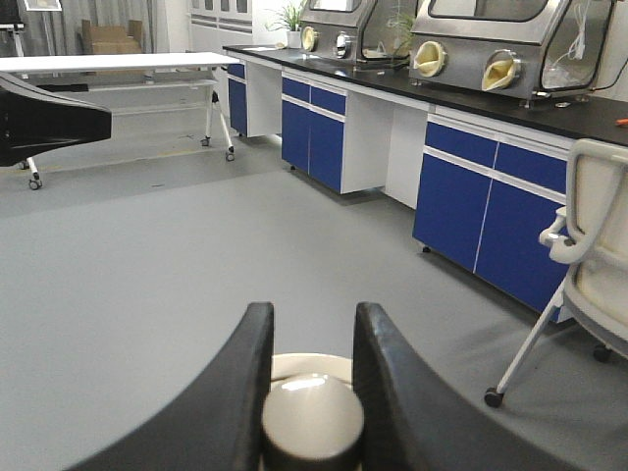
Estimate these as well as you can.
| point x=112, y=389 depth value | 149 centimeters. |
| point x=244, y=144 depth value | 401 centimeters. |
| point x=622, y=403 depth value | 150 centimeters. |
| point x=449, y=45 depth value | 211 centimeters. |
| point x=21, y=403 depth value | 143 centimeters. |
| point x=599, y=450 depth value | 133 centimeters. |
